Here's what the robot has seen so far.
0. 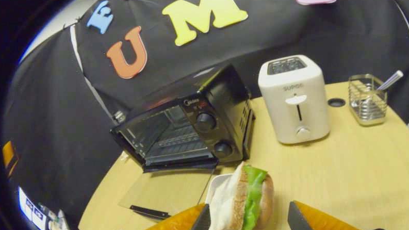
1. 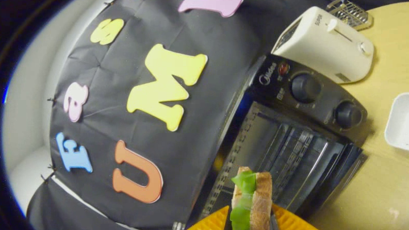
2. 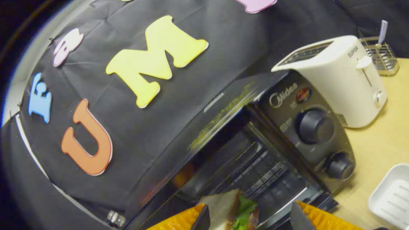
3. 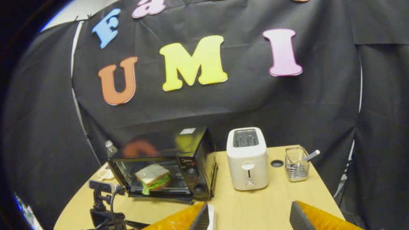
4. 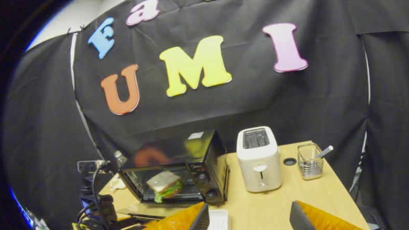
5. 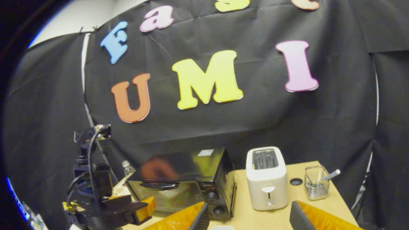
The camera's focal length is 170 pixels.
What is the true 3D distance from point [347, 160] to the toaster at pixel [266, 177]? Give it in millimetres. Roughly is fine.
646 mm
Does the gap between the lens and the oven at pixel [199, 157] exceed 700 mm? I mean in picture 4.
nope
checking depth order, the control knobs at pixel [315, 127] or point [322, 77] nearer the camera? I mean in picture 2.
the control knobs at pixel [315, 127]
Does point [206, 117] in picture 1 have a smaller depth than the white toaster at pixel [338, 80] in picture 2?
nope
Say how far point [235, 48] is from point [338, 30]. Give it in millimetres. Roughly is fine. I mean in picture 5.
592 mm
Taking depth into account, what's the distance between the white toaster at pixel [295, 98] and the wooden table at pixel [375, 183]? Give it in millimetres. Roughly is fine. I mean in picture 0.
215 mm
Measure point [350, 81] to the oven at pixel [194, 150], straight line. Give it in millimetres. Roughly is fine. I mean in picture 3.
867 mm
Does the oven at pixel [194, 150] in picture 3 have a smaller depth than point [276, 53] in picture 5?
yep
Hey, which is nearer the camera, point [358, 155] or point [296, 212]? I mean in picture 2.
point [296, 212]
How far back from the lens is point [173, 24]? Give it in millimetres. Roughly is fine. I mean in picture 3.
810 mm
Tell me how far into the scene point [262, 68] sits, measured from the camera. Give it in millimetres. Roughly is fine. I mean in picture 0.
369 mm
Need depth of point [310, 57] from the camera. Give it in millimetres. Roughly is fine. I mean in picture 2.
235 mm
